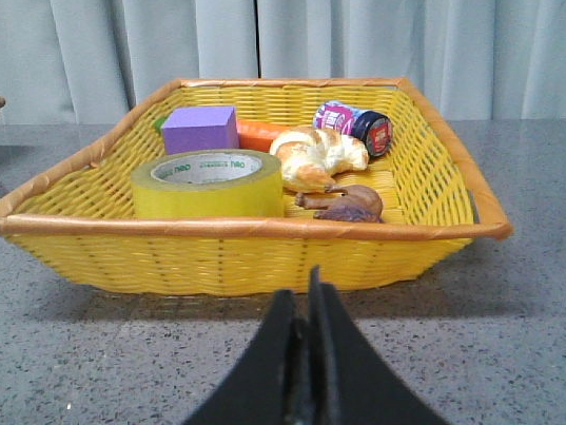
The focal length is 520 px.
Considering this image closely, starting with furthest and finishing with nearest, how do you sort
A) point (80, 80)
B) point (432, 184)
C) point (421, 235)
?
point (80, 80), point (432, 184), point (421, 235)

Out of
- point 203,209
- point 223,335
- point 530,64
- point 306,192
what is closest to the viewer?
point 223,335

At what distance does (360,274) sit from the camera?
0.309 metres

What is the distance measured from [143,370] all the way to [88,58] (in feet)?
1.985

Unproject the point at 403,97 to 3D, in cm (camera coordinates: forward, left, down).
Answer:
(57.0, -13.4, -12.8)

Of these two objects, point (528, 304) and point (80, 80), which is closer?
point (528, 304)

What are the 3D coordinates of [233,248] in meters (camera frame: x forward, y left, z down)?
(0.288, 0.027, 0.020)

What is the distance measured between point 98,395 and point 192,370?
0.146 feet

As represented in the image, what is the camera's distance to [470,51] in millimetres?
695

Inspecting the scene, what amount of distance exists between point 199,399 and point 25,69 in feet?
2.255

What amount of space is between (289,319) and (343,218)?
0.249 metres

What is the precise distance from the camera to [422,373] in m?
0.259

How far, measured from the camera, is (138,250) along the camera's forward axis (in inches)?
11.61

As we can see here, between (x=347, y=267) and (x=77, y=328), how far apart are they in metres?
0.159

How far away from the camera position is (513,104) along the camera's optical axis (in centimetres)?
73.3

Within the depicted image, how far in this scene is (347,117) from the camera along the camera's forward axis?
530mm

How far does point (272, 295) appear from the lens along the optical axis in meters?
0.327

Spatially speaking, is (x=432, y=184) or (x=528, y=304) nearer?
(x=528, y=304)

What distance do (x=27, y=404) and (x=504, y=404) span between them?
21.9cm

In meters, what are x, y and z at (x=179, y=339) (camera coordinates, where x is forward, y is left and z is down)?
(0.293, 0.057, 0.069)

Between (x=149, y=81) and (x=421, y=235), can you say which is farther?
(x=149, y=81)

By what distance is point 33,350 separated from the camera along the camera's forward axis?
290 millimetres

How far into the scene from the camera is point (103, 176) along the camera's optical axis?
418 mm
